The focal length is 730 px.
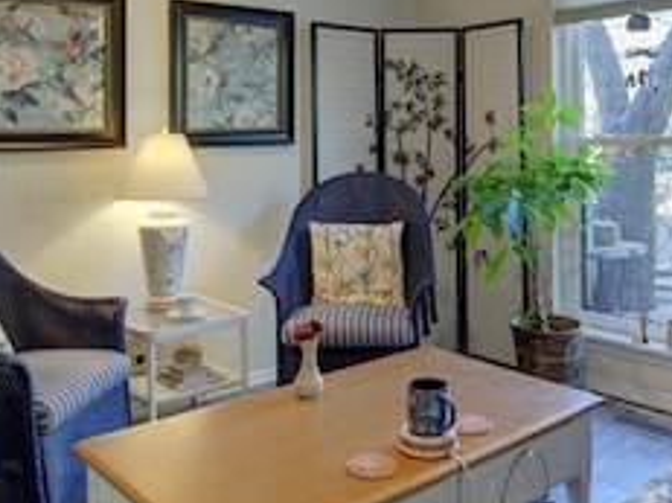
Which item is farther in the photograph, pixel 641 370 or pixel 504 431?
pixel 641 370

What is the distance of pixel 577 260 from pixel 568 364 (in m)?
0.66

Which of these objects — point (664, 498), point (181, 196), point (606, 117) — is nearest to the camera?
point (664, 498)

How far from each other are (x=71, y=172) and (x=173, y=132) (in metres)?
0.48

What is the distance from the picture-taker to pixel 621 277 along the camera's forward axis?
12.0ft

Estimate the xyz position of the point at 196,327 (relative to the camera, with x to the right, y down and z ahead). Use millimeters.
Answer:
(-537, 263, 2974)

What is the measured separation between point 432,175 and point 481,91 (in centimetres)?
56

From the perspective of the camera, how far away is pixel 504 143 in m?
3.58

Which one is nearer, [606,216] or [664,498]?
[664,498]

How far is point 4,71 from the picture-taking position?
9.46ft

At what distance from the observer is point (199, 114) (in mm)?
3454

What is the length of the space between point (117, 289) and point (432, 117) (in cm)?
193

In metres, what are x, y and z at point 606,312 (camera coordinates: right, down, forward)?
(1.38, 0.28, 3.77)

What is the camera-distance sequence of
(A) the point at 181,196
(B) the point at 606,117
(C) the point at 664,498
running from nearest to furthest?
(C) the point at 664,498
(A) the point at 181,196
(B) the point at 606,117

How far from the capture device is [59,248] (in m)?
3.15

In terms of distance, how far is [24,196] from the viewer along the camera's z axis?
3.03 meters

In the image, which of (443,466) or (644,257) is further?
(644,257)

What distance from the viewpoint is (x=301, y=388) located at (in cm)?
218

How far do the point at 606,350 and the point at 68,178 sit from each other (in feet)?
8.64

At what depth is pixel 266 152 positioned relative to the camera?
3.75 meters

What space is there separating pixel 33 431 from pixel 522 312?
256 centimetres

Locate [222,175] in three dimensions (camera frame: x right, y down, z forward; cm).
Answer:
(-55, -40, 361)

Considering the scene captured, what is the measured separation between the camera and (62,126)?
10.0 feet
